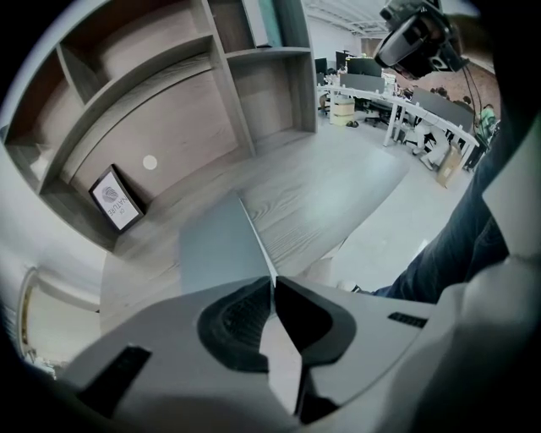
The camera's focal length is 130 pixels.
Q1. Estimate depth: the surface at (338, 123).
A1. 213.2 cm.

Q2. Does the surface at (364, 182) lie beyond 50 cm of the camera? (Y/N)
A2. N.

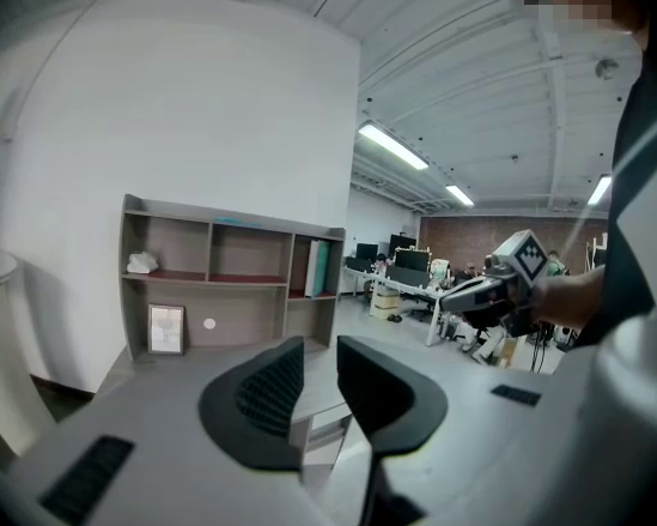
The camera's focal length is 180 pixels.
Q3. Estimate depth: the surface at (181, 346).
A3. 57.4 cm.

Q4. Does the surface at (294, 399) lie beyond 14 cm of the camera? (Y/N)
A4. N.

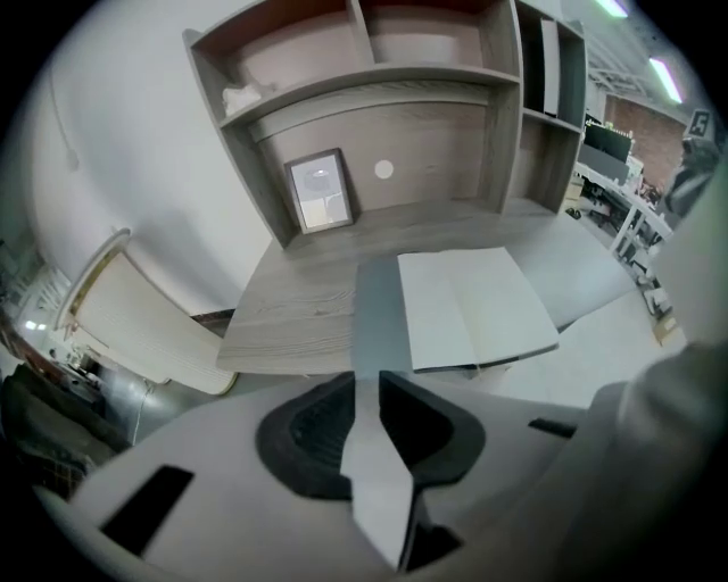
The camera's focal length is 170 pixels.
Q5. Estimate depth: the surface at (451, 260).
A5. 29.8 cm.

Q6. Does the surface at (360, 372) lie beyond 8.6 cm of the camera? (Y/N)
A6. Y.

